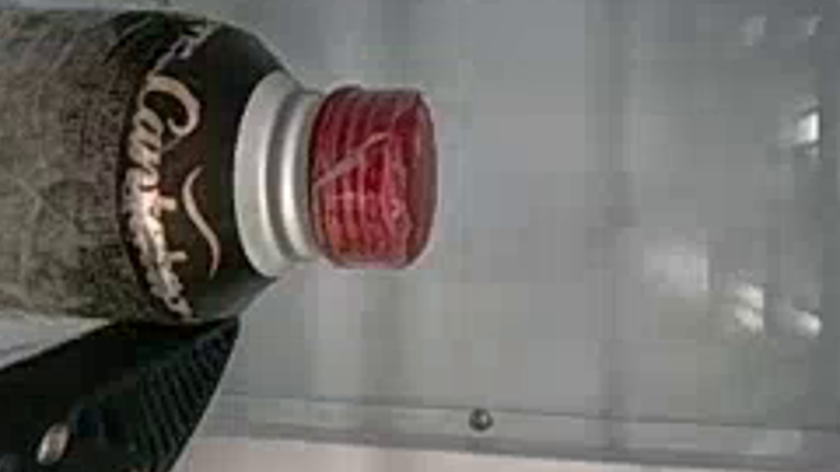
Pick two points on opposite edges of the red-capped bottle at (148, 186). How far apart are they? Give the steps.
Real size: about 6.1 cm
Edges: (148, 15), (148, 319)
Size in the image = 319 - 15 = 304 px
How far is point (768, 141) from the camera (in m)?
0.29
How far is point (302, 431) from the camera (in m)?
0.30
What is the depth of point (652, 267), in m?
0.29
